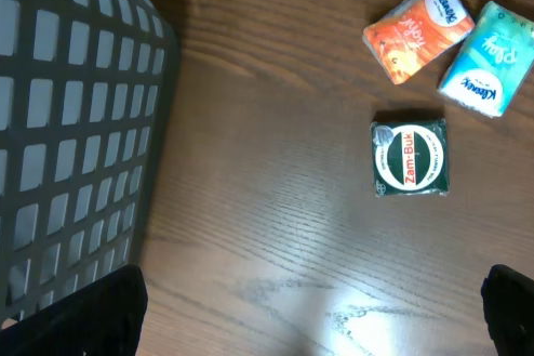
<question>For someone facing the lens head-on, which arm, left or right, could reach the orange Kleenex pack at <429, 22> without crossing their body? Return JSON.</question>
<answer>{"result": "left"}</answer>
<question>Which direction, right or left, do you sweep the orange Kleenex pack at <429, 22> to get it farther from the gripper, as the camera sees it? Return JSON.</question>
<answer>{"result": "right"}</answer>
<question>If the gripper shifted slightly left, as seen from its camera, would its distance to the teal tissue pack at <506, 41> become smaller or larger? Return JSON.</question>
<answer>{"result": "larger"}</answer>
